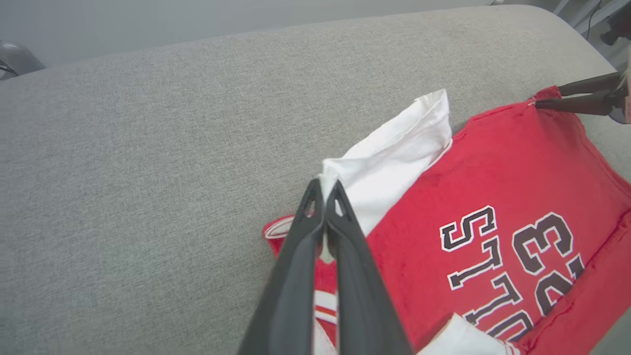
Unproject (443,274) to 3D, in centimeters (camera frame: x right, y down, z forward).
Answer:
(10.8, 9.0, 19.9)

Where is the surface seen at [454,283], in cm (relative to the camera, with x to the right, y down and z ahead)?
(11.7, 9.7, 19.8)

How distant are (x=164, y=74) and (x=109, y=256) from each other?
0.18 m

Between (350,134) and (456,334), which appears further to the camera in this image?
(350,134)

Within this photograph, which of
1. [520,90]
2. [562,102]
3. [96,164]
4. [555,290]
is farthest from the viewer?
[520,90]

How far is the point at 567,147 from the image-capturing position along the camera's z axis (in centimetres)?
28.4

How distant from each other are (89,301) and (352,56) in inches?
13.16

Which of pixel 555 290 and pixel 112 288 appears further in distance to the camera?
pixel 555 290

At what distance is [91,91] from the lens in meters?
0.23

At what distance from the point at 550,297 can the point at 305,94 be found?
0.31 metres

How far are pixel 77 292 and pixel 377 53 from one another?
0.37 m

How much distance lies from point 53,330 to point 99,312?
31mm

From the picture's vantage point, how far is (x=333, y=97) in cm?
25.7

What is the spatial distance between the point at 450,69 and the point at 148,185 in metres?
0.36

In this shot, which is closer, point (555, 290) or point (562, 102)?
point (555, 290)

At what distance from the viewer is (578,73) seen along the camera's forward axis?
1.223 ft

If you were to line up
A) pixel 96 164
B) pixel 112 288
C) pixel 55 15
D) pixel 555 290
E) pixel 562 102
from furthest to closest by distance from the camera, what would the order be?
pixel 55 15
pixel 562 102
pixel 555 290
pixel 96 164
pixel 112 288

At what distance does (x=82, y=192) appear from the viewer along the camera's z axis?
18.4cm

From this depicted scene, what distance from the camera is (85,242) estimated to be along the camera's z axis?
0.558 feet

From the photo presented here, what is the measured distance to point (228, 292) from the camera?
6.73 inches

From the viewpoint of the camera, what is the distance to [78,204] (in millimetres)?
180

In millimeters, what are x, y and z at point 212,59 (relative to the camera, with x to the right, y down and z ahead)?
(-114, -121, 264)

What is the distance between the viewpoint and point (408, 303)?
186mm
